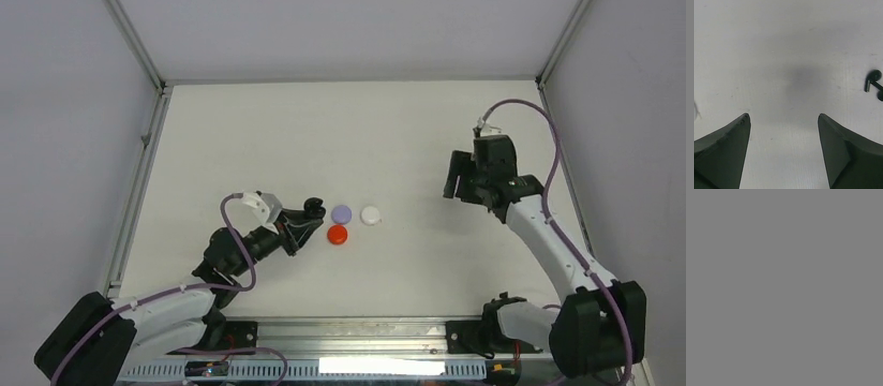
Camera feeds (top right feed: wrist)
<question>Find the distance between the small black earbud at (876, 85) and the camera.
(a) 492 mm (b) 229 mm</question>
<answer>(b) 229 mm</answer>
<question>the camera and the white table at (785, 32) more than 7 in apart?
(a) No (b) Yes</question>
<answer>(b) Yes</answer>
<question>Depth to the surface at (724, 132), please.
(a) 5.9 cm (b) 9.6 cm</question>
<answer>(b) 9.6 cm</answer>
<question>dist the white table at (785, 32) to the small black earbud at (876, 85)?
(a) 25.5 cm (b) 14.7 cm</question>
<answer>(b) 14.7 cm</answer>
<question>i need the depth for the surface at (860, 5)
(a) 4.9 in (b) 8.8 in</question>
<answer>(b) 8.8 in</answer>
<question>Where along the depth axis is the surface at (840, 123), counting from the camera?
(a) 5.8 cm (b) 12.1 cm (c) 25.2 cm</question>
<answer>(c) 25.2 cm</answer>
